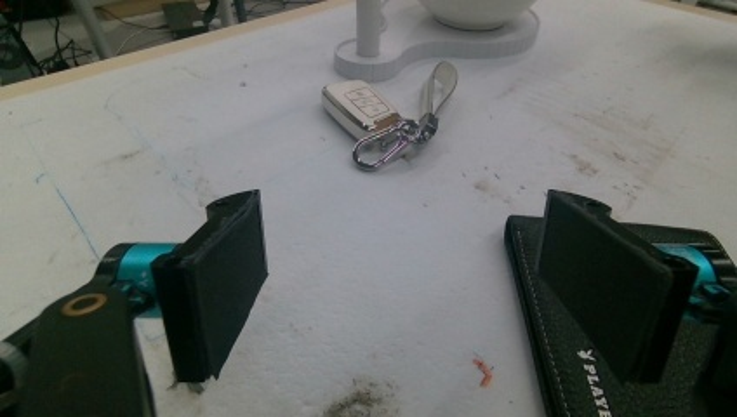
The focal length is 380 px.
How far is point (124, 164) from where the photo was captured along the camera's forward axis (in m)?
0.232

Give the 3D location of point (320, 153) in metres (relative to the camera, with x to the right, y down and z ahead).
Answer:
(-0.030, -0.035, 0.246)

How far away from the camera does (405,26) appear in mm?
369

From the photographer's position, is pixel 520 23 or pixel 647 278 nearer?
pixel 647 278

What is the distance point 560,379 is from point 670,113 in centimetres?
26.8

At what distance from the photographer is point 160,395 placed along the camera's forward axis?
139 millimetres

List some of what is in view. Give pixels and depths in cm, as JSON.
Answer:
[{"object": "wallet", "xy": [557, 346], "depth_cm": 14.8}, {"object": "fob", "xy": [358, 103], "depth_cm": 25.9}]

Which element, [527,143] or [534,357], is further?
[527,143]

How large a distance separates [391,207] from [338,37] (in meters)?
0.245

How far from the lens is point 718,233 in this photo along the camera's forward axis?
0.676ft

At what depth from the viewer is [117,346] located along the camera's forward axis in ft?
0.180

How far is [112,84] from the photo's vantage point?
0.302 meters

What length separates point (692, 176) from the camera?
0.241 meters

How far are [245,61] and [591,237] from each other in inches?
13.00

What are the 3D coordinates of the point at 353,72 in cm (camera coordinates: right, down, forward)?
(-1.1, -11.2, 31.2)

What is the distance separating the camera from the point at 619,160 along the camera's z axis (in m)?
0.250

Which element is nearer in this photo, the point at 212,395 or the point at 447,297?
the point at 212,395

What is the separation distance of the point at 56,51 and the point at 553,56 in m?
2.089
